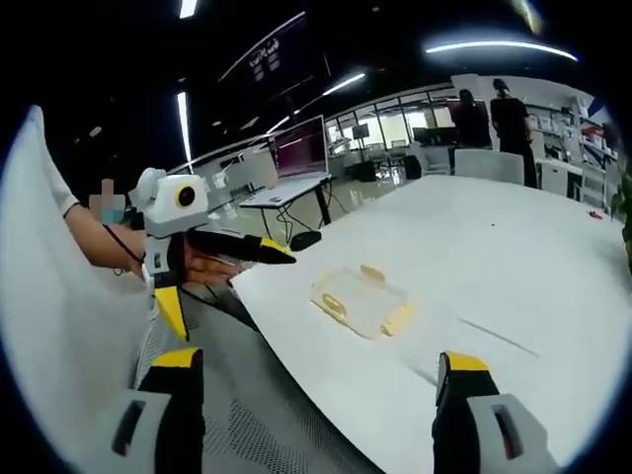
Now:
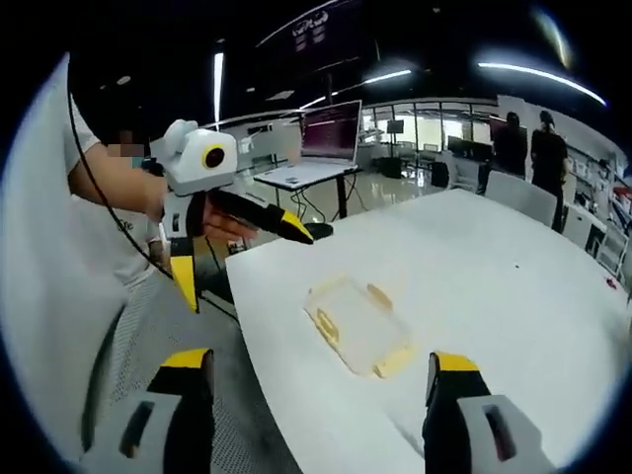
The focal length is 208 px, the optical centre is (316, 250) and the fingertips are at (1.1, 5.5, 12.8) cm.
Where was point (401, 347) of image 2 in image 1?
[401, 306]
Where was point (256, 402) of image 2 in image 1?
[289, 389]
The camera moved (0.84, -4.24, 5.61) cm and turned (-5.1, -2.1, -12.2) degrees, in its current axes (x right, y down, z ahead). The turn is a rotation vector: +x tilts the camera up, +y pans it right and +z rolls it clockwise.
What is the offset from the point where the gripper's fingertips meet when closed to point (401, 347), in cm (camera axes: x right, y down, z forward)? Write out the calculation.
Match in image 1: (401, 306)
Lens distortion: too large to triangulate
Estimated depth ≈ 25.3 cm
Right of the camera ≈ 11.9 cm
Down from the camera ≈ 13.6 cm
Offset = (right, down, depth) - fingertips = (11.9, 13.6, 25.3) - (1.1, 5.5, 12.8) = (10.8, 8.1, 12.5) cm
Is that point where the fingertips would close? no
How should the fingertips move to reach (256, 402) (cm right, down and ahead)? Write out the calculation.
Match in image 1: (289, 389)
Lens distortion: too large to triangulate
Estimated depth ≈ 21.4 cm
Right of the camera ≈ -8.0 cm
Down from the camera ≈ 20.1 cm
Offset = (right, down, depth) - fingertips = (-8.0, 20.1, 21.4) - (1.1, 5.5, 12.8) = (-9.1, 14.6, 8.6) cm
Is that point where the fingertips would close? no
